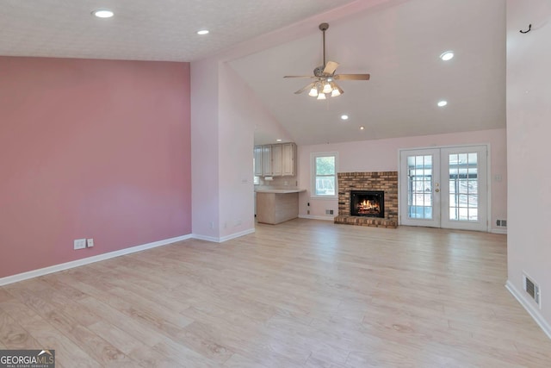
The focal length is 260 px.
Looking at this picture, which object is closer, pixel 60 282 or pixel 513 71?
pixel 513 71

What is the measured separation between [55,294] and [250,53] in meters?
4.33

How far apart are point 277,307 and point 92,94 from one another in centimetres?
380

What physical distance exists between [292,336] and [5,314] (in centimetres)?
255

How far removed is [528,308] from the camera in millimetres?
2307

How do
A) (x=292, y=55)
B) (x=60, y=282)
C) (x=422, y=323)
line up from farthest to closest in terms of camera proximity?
(x=292, y=55) → (x=60, y=282) → (x=422, y=323)

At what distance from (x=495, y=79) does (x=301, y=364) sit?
529 centimetres

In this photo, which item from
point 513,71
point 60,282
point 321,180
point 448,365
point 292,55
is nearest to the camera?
point 448,365

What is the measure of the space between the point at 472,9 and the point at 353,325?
158 inches

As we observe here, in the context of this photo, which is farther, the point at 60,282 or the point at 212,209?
the point at 212,209

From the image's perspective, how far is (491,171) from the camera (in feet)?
18.6

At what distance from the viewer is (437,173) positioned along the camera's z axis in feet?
20.3

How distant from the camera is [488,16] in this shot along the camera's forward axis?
3.40 metres

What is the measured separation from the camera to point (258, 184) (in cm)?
884

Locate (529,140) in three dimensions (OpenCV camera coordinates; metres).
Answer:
(2.20, -0.38, 2.28)

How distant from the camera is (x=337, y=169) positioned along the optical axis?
7438 mm

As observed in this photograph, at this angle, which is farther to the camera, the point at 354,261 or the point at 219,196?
the point at 219,196

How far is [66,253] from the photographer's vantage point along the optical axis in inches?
140

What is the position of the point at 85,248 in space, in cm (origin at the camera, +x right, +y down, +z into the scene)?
(-270, 92, 373)

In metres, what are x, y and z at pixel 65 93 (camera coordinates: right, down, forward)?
(-2.77, -1.20, 3.47)

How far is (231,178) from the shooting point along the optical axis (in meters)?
5.16

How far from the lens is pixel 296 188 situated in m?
8.11

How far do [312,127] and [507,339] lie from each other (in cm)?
560
